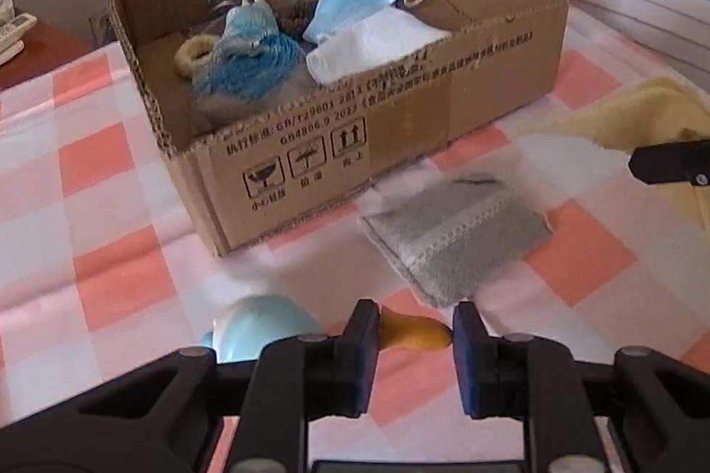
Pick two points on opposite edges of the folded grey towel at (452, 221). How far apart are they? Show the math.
Physical size: about 6.2 cm
Edges: (426, 186), (494, 278)
Size in the image = sqrt((494 - 426)^2 + (278 - 186)^2) = 114 px
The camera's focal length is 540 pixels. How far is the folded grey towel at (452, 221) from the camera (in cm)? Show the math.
Depth = focal length * physical size / size in the image = 540 * 6.2 / 114 = 29.4 cm
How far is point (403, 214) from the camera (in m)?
0.282
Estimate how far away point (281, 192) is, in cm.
27.2
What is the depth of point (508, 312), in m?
0.260
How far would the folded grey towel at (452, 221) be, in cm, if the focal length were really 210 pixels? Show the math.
Depth = focal length * physical size / size in the image = 210 * 6.2 / 114 = 11.4 cm
